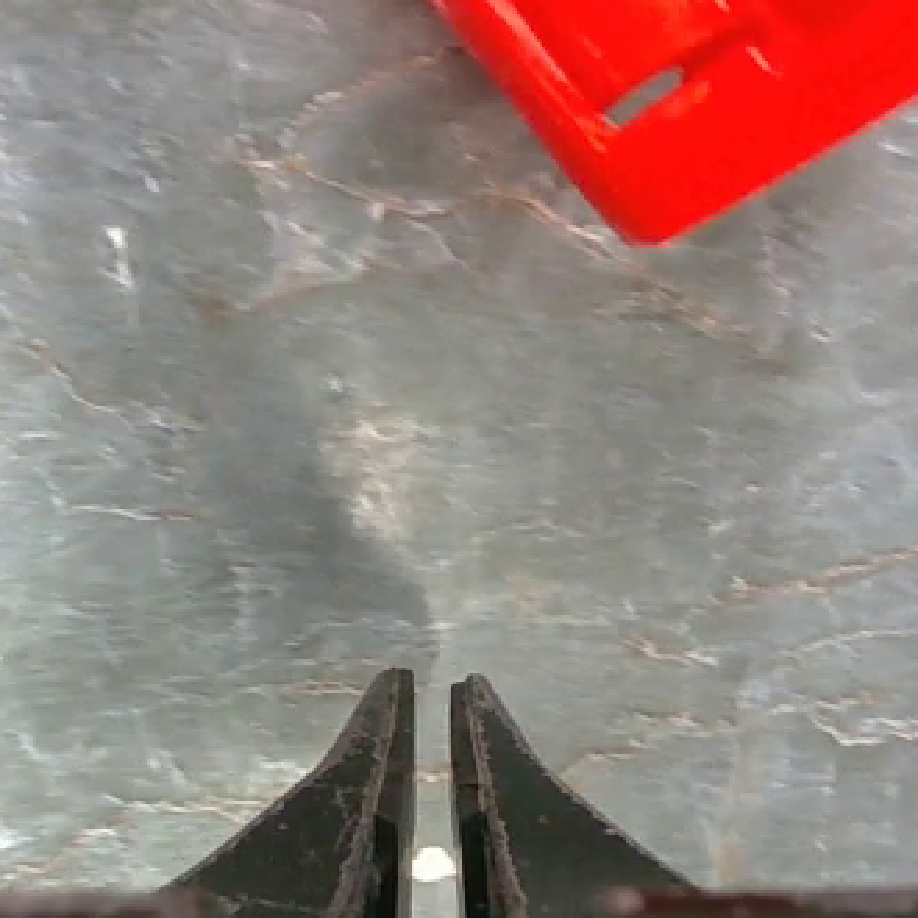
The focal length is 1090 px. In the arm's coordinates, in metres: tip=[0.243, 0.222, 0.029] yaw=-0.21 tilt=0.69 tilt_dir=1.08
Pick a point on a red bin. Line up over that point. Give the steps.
Red bin: at (674, 18)
Where the gripper would land: (402, 662)
Gap right in the picture: about 0.023 m
Gap up in the picture: about 0.081 m
Picture right, in the arm's axes = (cos(yaw), sin(yaw)) = (cos(-0.21), sin(-0.21)) = (0.978, -0.208)
Picture up, in the arm's axes = (-sin(yaw), cos(yaw)) = (0.208, 0.978)
Move = gap right * picture right + gap up * picture up = 0.023 * (0.978, -0.208) + 0.081 * (0.208, 0.978) = (0.039, 0.074) m
New position = tip + move = (0.243, 0.222) + (0.039, 0.074) = (0.282, 0.296) m
Distance to move = sqrt(0.039^2 + 0.074^2) = 0.084 m
Already lined up (within 0.02 m)? 0.084 >= 0.02, so no
